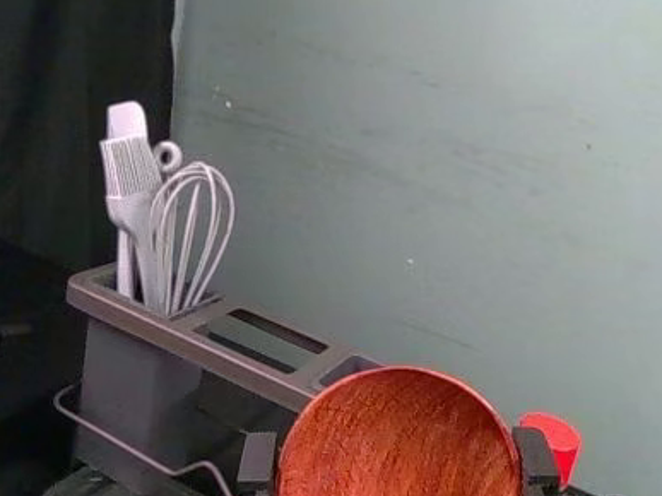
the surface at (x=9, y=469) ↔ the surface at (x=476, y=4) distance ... 685 mm.
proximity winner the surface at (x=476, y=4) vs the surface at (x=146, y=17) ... The surface at (x=476, y=4).
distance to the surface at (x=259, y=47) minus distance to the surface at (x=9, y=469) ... 475 mm.
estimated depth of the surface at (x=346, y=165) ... 927 mm.
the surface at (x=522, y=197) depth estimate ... 835 mm.
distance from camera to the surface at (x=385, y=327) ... 958 mm.
